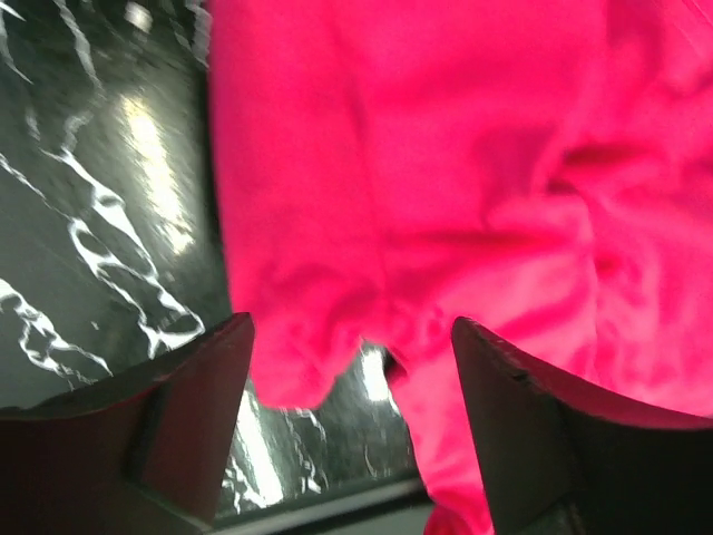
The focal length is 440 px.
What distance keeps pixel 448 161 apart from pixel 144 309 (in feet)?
0.474

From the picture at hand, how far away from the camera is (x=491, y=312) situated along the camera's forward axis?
20.5 cm

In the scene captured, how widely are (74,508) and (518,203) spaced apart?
170 millimetres

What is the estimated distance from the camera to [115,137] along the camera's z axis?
15.6 centimetres

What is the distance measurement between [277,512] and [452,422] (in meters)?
0.123

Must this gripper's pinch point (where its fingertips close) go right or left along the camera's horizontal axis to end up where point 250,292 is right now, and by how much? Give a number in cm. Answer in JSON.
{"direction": "left", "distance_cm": 4.4}

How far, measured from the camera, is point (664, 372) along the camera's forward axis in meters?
0.258

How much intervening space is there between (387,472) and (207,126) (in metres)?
0.225

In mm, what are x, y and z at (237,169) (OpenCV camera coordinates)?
(-47, -39, 168)

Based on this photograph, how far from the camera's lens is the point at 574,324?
8.68 inches

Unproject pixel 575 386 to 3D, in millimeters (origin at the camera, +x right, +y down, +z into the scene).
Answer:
(44, 23, 87)

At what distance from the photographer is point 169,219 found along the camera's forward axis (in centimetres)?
17.4

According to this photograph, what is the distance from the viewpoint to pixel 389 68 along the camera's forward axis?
15.9 cm

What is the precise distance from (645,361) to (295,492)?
0.728 ft

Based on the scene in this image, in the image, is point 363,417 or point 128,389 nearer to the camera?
point 128,389

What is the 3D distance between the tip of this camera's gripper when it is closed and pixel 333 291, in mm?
42

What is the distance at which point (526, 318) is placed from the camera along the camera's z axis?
21.3 cm

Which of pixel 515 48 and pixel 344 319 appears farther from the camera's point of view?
pixel 344 319

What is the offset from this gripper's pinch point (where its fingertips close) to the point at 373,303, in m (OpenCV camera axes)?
(0.009, -0.005, 0.044)

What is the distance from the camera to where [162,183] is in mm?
167

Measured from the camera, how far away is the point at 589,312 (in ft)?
0.721

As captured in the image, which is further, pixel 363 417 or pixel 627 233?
pixel 363 417

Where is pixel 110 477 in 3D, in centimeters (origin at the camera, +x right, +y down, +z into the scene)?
(-3.8, 3.1, 6.6)

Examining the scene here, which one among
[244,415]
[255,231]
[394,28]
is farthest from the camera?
[244,415]

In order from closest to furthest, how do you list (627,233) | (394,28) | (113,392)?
(113,392), (394,28), (627,233)

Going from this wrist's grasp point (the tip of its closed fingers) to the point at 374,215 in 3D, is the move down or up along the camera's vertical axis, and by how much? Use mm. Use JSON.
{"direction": "up", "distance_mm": 43}

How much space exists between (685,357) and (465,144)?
0.204 meters
